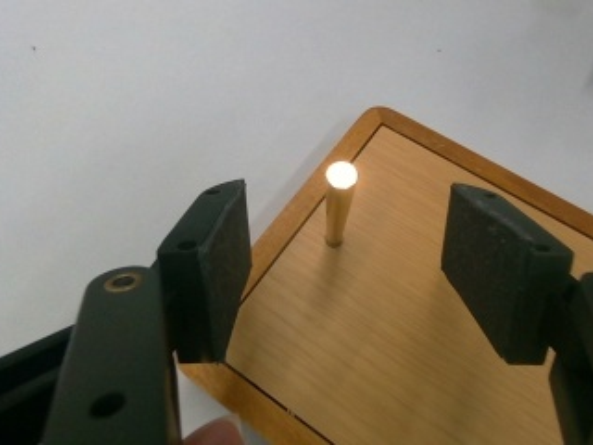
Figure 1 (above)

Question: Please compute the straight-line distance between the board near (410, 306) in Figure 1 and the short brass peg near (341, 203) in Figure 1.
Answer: The direct distance between the board near (410, 306) in Figure 1 and the short brass peg near (341, 203) in Figure 1 works out to 1.6 inches.

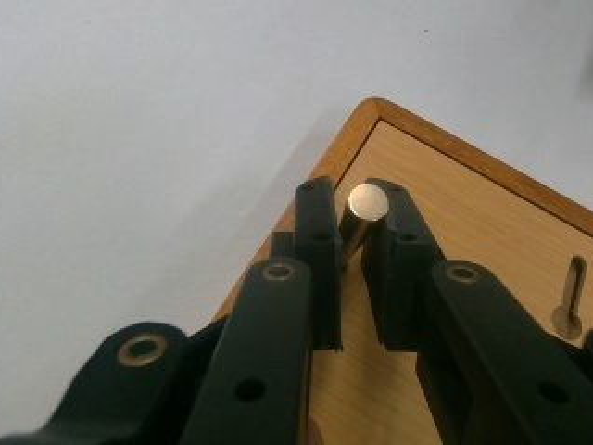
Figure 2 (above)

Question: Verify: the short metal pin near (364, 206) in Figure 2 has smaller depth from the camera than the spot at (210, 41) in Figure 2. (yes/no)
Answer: yes

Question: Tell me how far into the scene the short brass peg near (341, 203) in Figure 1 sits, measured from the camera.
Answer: Seen from the camera, the short brass peg near (341, 203) in Figure 1 lies at a depth of 4.3 inches.

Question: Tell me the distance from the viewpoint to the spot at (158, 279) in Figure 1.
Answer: The spot at (158, 279) in Figure 1 has a depth from the camera of 2.7 inches.

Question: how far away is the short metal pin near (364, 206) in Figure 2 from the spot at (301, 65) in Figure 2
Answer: The Euclidean distance from the spot at (301, 65) in Figure 2 to the short metal pin near (364, 206) in Figure 2 measures 4.0 inches.

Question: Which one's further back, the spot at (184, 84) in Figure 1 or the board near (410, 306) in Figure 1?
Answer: Of the two, the spot at (184, 84) in Figure 1 and the board near (410, 306) in Figure 1, the farther is the spot at (184, 84) in Figure 1.

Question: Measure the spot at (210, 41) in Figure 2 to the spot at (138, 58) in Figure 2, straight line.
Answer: The 3D distance between the spot at (210, 41) in Figure 2 and the spot at (138, 58) in Figure 2 comes to 1.2 inches.

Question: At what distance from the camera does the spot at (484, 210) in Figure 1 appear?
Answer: The depth of the spot at (484, 210) in Figure 1 is 3.2 inches.

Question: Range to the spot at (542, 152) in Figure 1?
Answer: The photo places the spot at (542, 152) in Figure 1 at a depth of 6.8 inches.

